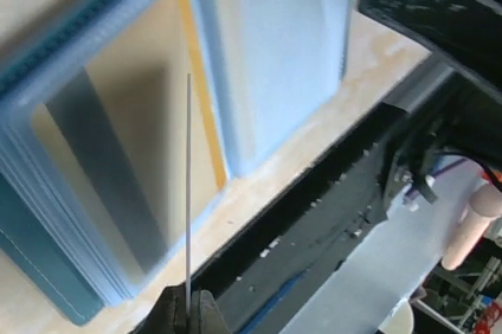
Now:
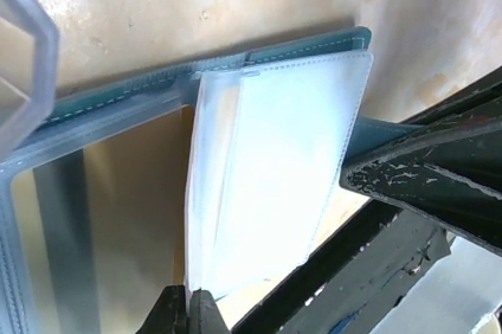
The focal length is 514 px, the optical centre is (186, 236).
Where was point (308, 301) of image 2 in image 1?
[263, 253]
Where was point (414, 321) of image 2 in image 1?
[349, 290]
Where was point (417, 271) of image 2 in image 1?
[358, 235]
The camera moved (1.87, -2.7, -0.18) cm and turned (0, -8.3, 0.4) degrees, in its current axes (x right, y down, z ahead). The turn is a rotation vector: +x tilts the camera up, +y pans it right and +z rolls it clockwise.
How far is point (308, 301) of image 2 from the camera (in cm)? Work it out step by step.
In image 1: (263, 253)
Lens distortion: small
Corrected for the turn = (263, 253) rotated by (0, 8.3, -0.4) degrees = (342, 253)
Disparity in y = 253 - 301 = -48 px
Pixels from centre = 253 - 236 = 17 px
Depth = (focal length * move down - pixels from centre * move ahead) / disparity = (514 * (-2.7) - 17 * (-0.18)) / (-48) = (-1387.8 - (-3.06)) / (-48) = -1384.74 / (-48) = 28.8 cm
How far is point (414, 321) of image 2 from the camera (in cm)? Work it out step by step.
In image 1: (349, 290)
Lens distortion: small
Corrected for the turn = (349, 290) rotated by (0, 8.3, -0.4) degrees = (436, 292)
Disparity in y = 292 - 321 = -29 px
Pixels from centre = 292 - 236 = 56 px
Depth = (focal length * move down - pixels from centre * move ahead) / disparity = (514 * (-2.7) - 56 * (-0.18)) / (-29) = (-1387.8 - (-10.08)) / (-29) = -1377.72 / (-29) = 47.5 cm
